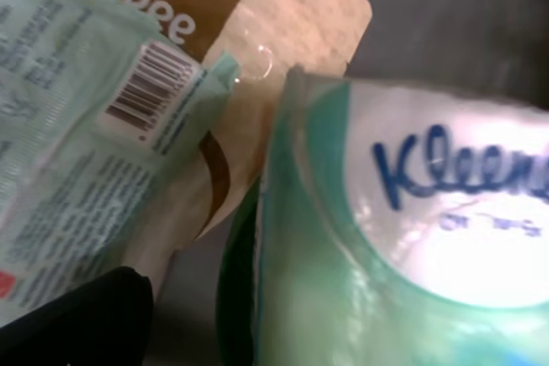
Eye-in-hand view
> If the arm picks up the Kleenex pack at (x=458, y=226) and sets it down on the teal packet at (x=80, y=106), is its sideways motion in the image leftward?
Yes.
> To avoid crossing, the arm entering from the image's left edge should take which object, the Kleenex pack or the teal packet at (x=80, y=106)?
The teal packet.
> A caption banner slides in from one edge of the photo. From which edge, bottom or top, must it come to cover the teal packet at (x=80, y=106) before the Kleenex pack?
Top.
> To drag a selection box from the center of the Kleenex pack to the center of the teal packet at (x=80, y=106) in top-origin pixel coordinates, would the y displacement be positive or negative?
Negative.
